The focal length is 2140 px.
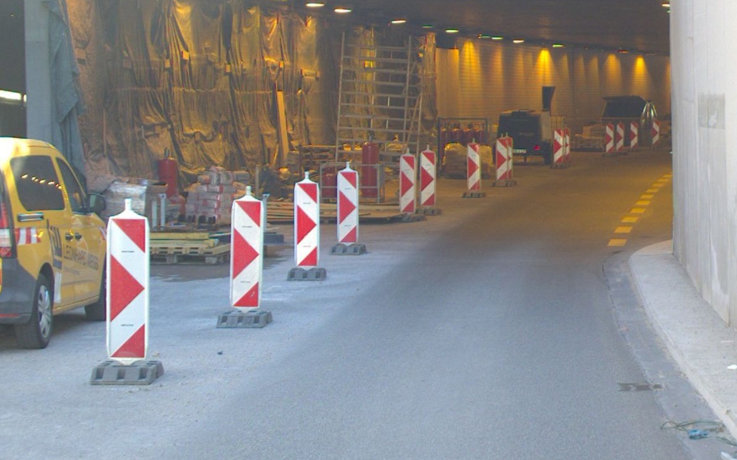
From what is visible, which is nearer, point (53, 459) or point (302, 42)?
point (53, 459)

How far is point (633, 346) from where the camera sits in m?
18.3

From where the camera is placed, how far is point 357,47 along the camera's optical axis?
56179mm

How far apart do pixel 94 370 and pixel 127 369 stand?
3.40ft

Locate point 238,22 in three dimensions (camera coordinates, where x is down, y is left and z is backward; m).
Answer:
(-4.14, 2.60, -42.98)

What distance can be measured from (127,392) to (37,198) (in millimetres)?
3302

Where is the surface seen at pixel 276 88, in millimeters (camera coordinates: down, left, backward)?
(-3049, 1979, -46500)

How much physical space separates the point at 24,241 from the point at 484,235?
16913 millimetres

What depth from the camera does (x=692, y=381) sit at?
15.3m

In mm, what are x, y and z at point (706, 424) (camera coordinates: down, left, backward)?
(1181, -2062, -12985)

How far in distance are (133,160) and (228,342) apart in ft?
52.6

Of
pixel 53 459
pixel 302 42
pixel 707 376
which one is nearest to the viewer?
pixel 53 459

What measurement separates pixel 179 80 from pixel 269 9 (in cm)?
830

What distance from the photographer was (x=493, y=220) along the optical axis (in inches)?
1495

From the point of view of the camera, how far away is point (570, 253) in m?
30.2

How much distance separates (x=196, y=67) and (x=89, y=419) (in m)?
26.3

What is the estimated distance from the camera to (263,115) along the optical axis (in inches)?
1778

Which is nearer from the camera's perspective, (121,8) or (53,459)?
(53,459)

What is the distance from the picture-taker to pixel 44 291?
17501 millimetres

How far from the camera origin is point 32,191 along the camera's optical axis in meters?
17.5

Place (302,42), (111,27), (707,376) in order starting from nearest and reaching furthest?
(707,376) → (111,27) → (302,42)

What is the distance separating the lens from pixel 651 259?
27.8 m

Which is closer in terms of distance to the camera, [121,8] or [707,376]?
[707,376]
